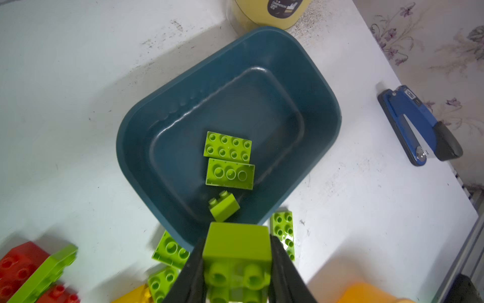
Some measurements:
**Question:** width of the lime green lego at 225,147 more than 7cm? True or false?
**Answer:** false

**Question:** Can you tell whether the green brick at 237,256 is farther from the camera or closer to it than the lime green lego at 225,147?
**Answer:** closer

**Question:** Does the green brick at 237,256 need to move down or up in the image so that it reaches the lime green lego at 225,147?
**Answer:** up

